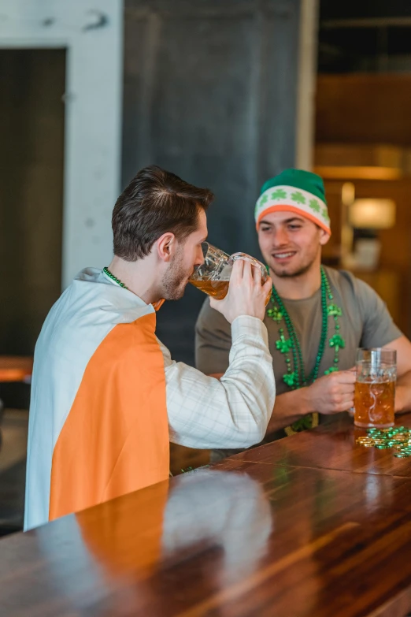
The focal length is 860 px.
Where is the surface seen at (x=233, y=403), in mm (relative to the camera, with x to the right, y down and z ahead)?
(55, 185, 1682)

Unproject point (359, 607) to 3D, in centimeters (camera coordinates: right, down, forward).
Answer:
(18, 34, 98)

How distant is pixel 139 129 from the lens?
482cm

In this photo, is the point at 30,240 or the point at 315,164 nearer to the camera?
the point at 30,240

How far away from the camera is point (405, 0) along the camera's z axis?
6.19 meters

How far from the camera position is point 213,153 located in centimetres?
474

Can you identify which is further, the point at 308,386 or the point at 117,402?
the point at 308,386

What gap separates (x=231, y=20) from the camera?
4.67 m

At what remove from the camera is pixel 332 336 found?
8.36ft

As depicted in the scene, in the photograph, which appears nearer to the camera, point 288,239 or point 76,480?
point 76,480

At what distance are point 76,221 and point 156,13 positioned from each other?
1.27 meters

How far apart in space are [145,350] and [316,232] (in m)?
1.17

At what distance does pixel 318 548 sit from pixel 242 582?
179 millimetres

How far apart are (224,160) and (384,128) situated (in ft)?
11.8

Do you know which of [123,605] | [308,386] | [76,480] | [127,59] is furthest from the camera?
[127,59]

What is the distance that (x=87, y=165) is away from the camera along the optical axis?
16.5 ft

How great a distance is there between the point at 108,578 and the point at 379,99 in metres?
6.27

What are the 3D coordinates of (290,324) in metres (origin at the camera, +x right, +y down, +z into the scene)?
(0.25, 0.05, 2.54)

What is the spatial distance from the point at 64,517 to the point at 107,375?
1.20ft

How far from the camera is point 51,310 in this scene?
1.84 meters

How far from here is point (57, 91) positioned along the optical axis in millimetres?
5141

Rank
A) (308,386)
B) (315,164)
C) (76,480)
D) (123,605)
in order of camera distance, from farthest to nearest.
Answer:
(315,164) > (308,386) > (76,480) > (123,605)

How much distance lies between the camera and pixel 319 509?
4.52 ft
